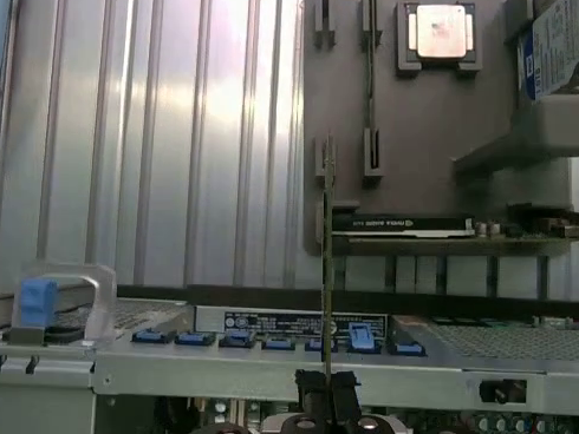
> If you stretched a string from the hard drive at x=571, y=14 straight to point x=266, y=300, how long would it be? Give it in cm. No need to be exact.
roughly 28 cm
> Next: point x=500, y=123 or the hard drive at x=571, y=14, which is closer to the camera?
The hard drive at x=571, y=14 is nearer the lens.
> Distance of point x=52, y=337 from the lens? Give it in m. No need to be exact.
Point x=52, y=337 sits about 0.21 m away.
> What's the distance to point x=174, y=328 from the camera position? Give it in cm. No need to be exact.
I'd say 29 cm.
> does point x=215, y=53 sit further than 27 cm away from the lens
Yes.
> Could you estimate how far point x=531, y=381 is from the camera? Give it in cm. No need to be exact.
Looks like 19 cm.
